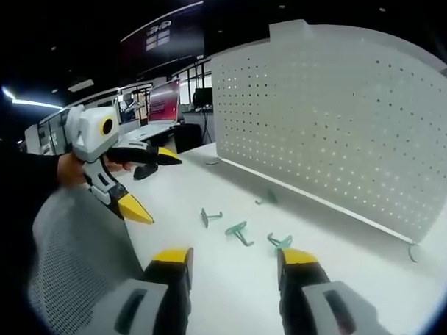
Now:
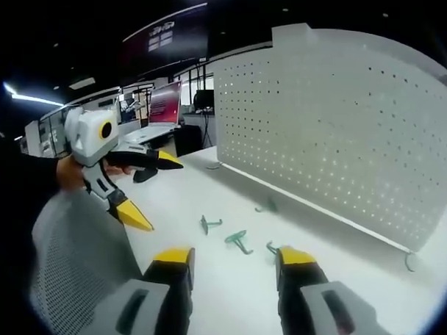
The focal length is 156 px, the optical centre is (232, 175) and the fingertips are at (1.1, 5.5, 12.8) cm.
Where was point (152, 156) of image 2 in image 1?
[152, 151]
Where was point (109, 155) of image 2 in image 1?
[110, 151]
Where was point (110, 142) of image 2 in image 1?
[111, 138]
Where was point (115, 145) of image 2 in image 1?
[116, 141]
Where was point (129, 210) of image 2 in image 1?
[129, 203]
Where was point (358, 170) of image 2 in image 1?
[357, 161]
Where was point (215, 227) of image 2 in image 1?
[215, 220]
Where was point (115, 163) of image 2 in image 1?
[116, 159]
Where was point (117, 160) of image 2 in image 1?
[117, 156]
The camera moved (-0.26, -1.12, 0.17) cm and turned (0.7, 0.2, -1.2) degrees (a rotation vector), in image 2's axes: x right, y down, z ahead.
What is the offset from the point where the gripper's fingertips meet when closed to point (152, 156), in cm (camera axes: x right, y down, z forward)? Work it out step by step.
Same point in image 1: (152, 151)
Lens distortion: too large to triangulate
Estimated depth ≈ 23.4 cm
Right of the camera ≈ -13.4 cm
Down from the camera ≈ -3.3 cm
From the fingertips = (right, down, depth) - fingertips = (-13.4, -3.3, 23.4) - (1.1, 5.5, 12.8) = (-14.5, -8.8, 10.6) cm
Between the fingers? no
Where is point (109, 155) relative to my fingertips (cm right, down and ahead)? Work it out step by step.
Same point in image 1: (110, 151)
Lens distortion: too large to triangulate
Estimated depth ≈ 19.7 cm
Right of the camera ≈ -20.4 cm
Down from the camera ≈ -3.4 cm
From the fingertips = (right, down, depth) - fingertips = (-20.4, -3.4, 19.7) - (1.1, 5.5, 12.8) = (-21.5, -8.9, 6.9) cm
Between the fingers? no
